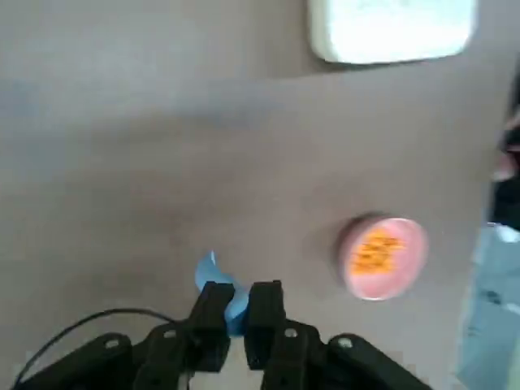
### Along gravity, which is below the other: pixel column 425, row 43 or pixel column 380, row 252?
pixel column 380, row 252

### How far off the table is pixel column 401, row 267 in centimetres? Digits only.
4.3

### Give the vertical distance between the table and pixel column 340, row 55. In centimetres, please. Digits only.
6.6

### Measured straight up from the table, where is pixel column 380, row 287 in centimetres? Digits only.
4.3

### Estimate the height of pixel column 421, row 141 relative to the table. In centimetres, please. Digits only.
0.0

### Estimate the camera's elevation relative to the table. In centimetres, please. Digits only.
36.9

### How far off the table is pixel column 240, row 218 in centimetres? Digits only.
0.0

